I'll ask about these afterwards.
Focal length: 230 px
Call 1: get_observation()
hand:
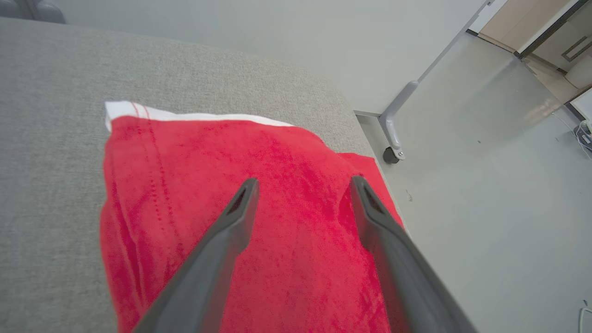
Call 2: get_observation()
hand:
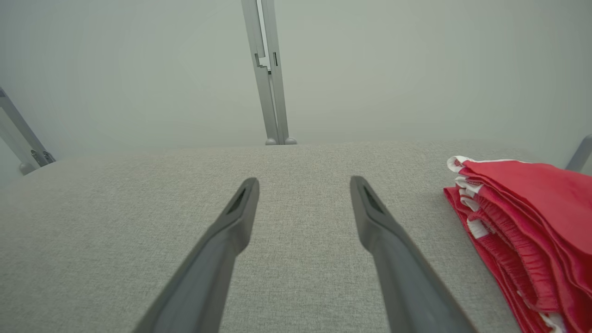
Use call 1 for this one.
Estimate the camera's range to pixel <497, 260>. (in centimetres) 83.7
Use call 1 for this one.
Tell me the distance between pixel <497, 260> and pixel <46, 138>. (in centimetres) 122.9
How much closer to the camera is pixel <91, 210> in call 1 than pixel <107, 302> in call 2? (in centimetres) 6.9
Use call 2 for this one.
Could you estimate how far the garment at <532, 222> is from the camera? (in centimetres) 16.4
